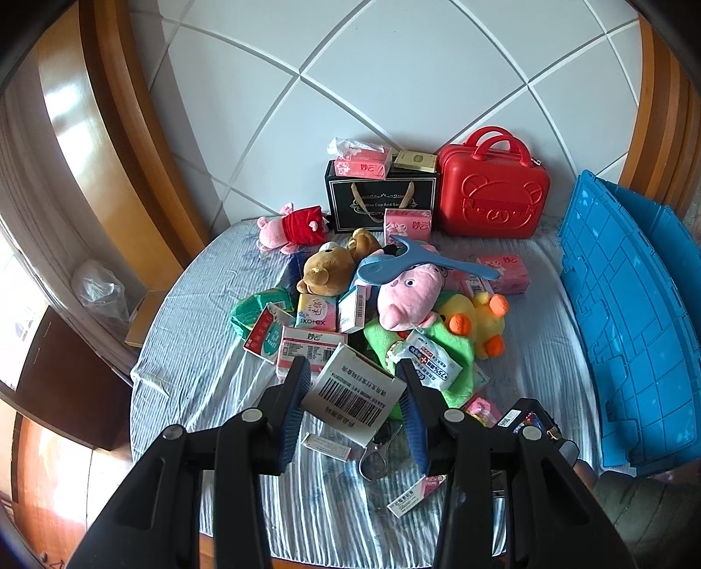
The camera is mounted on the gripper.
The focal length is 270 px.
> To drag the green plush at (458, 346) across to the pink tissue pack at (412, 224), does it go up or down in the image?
Up.
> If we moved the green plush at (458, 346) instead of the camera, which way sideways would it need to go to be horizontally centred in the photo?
Left.
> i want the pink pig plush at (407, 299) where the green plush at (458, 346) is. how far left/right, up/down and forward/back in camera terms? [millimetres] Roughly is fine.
Right 91 millimetres, down 78 millimetres, forward 13 millimetres.
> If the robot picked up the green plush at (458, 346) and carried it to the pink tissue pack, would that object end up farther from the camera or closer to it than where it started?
Farther.
